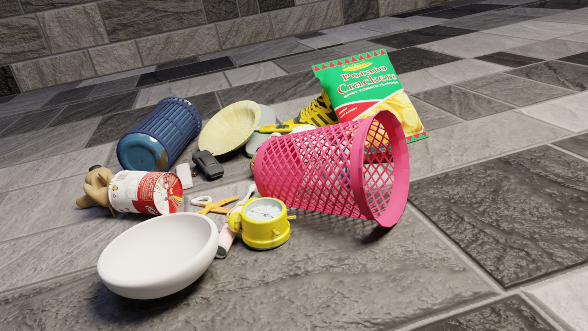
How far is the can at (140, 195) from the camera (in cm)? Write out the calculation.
Edges: (107, 190), (182, 194)
True size across the view ≈ 15.0 cm
Apparent size = √((182 - 107)² + (194 - 190)²) = 75 px
Focal length ≈ 420 px
Distance from the camera = focal length · true size / apparent size = 420 · 15.0 / 75 = 84.0 cm
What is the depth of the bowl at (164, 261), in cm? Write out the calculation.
Edges: (98, 274), (218, 233)
True size across the view ≈ 19.1 cm
Apparent size = √((218 - 98)² + (274 - 233)²) = 127 px
Distance from the camera = focal length · true size / apparent size = 420 · 19.1 / 127 = 63.2 cm
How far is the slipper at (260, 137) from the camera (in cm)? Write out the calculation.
Edges: (267, 106), (251, 157)
True size across the view ≈ 14.5 cm
Apparent size = √((267 - 251)² + (157 - 106)²) = 53 px
Distance from the camera = focal length · true size / apparent size = 420 · 14.5 / 53 = 114.9 cm
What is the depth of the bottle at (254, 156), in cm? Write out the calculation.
Edges: (278, 132), (251, 172)
True size across the view ≈ 11.0 cm
Apparent size = √((278 - 251)² + (172 - 132)²) = 48 px
Distance from the camera = focal length · true size / apparent size = 420 · 11.0 / 48 = 96.2 cm
